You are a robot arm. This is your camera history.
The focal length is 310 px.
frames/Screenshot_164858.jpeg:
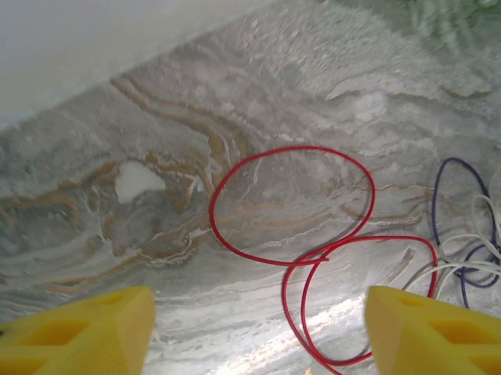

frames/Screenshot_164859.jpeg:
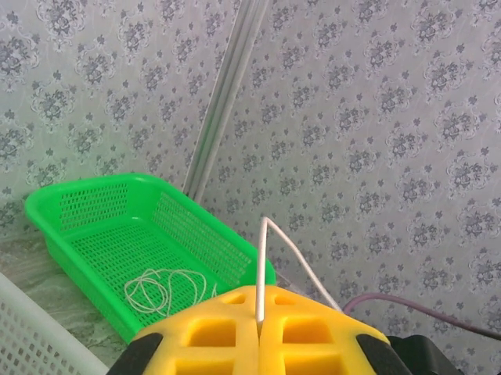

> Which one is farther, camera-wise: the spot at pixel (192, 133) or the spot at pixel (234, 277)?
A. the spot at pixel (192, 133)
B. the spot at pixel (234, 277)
A. the spot at pixel (192, 133)
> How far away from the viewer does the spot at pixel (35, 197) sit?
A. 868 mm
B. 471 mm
B. 471 mm
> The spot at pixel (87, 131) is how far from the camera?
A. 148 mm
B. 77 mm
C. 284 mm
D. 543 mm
D. 543 mm
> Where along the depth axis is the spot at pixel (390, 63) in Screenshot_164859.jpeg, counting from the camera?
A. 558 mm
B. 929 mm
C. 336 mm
A. 558 mm
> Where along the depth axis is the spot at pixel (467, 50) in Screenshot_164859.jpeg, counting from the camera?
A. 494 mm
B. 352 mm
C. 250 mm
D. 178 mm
A. 494 mm
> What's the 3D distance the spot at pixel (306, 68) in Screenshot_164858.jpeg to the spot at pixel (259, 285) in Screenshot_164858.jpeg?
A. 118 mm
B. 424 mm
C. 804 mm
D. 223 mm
A. 118 mm
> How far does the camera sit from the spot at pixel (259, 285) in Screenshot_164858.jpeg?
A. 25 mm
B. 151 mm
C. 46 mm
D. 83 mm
B. 151 mm
